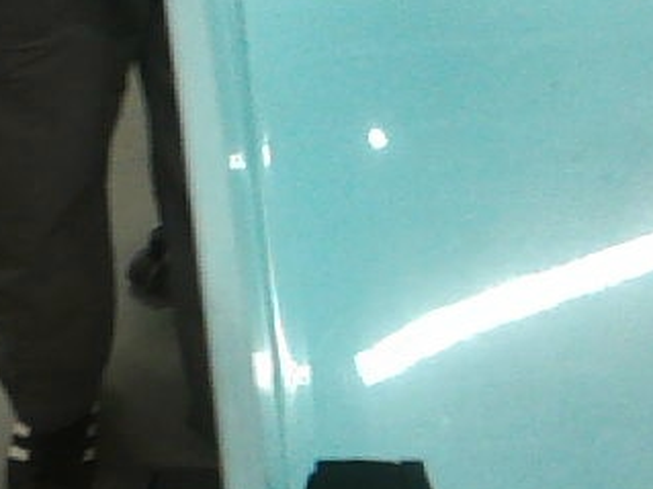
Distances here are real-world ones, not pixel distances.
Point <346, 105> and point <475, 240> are 3.8 cm apart.
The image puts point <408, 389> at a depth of 19.3 cm.
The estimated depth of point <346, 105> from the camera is 21.0 cm.
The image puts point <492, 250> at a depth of 20.3 cm.
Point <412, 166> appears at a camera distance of 20.7 cm.
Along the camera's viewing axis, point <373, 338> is 19.5 cm out.
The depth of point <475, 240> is 20.3 cm.
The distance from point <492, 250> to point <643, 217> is 3.1 cm.
